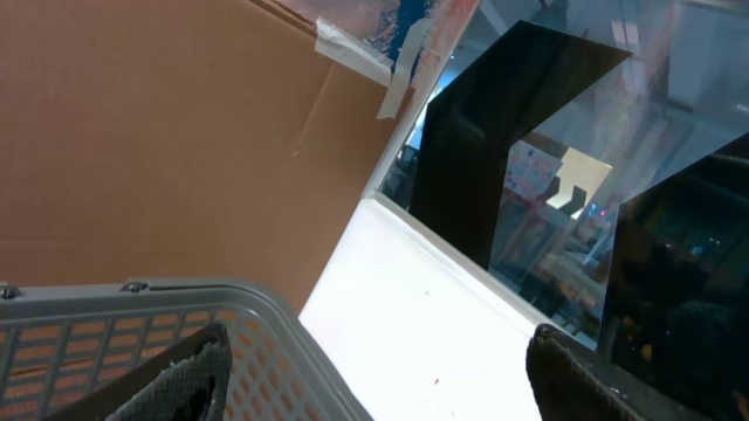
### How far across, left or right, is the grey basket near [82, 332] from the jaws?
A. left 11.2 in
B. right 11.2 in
A. left 11.2 in

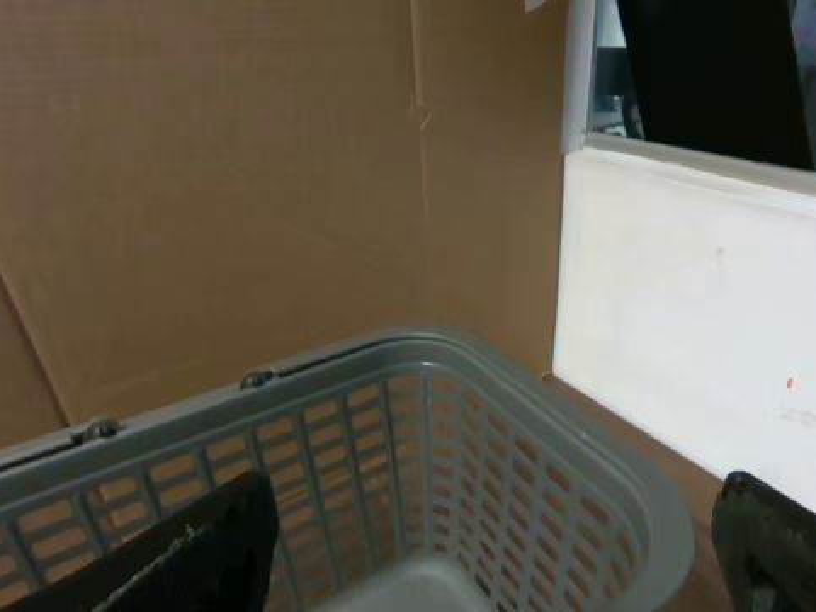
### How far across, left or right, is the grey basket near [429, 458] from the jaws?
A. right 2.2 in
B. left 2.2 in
B. left 2.2 in

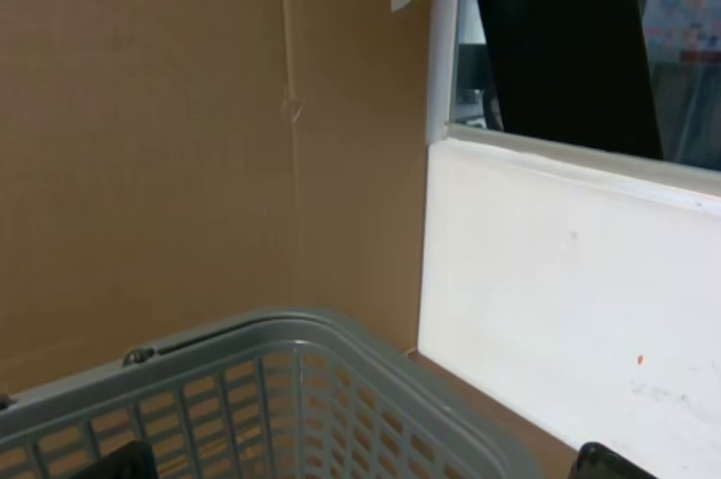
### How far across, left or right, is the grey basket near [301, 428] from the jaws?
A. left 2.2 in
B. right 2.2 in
A. left 2.2 in

